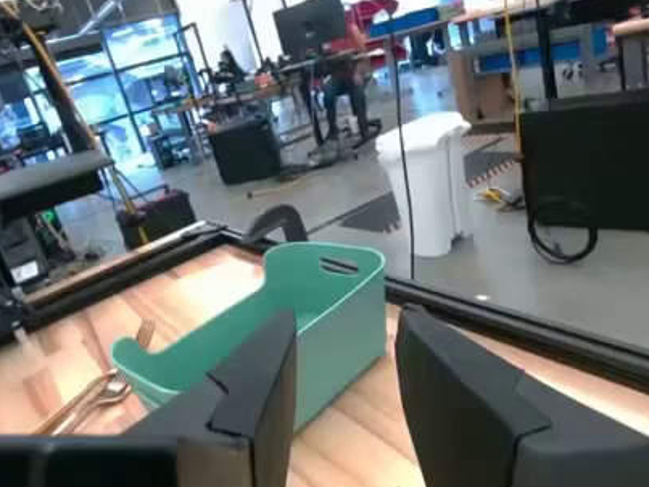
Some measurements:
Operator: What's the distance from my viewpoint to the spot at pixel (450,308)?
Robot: 0.45 m
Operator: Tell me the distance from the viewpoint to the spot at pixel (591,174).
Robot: 2.26 m
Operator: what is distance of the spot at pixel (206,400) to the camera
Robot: 0.07 m
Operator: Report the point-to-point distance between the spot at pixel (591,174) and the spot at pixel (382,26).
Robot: 3.11 m
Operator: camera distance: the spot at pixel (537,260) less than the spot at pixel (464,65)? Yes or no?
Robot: yes
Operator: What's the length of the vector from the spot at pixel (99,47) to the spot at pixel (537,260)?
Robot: 4.39 m
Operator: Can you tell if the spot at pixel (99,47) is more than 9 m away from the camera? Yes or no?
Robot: no
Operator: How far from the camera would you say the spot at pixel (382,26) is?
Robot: 4.79 m
